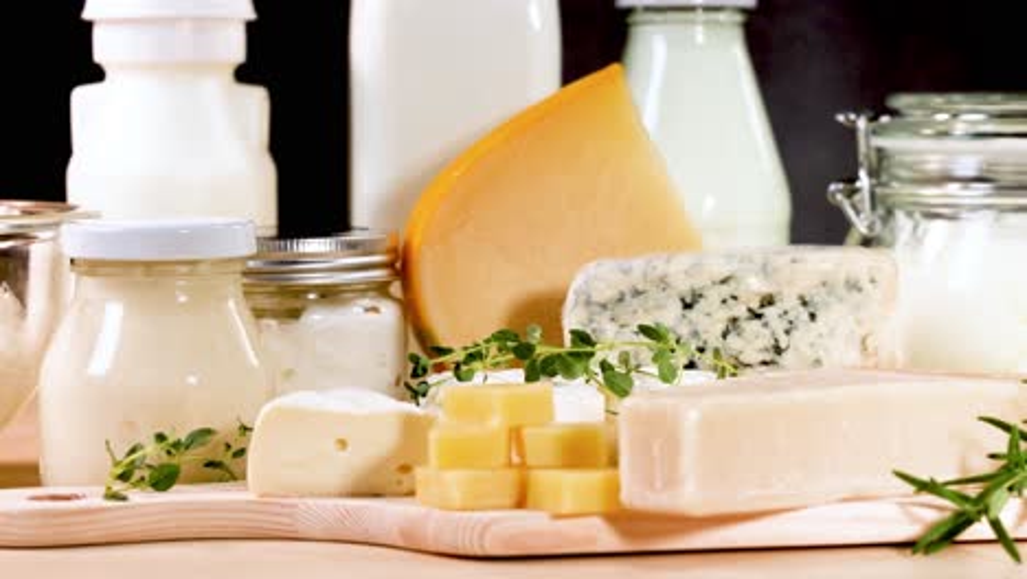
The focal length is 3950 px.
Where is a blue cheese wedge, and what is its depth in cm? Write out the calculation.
Pixel: (747, 303)
Endpoints: (567, 299), (892, 308)
Span in pixels = sqrt((892 - 567)^2 + (308 - 299)^2) = 325 px
Actual span ≈ 14.1 cm
Distance = focal length * actual span / span in pixels = 3950 * 14.1 / 325 = 171.4 cm
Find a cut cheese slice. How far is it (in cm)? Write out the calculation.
Pixel: (538, 213)
Endpoints: (411, 312), (644, 132)
Span in pixels = sqrt((644 - 411)^2 + (312 - 132)^2) = 294 px
Actual span ≈ 13.5 cm
Distance = focal length * actual span / span in pixels = 3950 * 13.5 / 294 = 181.4 cm
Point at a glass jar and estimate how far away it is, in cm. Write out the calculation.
Pixel: (148, 345)
Endpoints: (75, 483), (213, 220)
Span in pixels = sqrt((213 - 75)^2 + (483 - 220)^2) = 297 px
Actual span ≈ 12.2 cm
Distance = focal length * actual span / span in pixels = 3950 * 12.2 / 297 = 162.3 cm
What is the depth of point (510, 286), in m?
1.80
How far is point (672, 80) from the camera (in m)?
1.90
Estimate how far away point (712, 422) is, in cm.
150.6
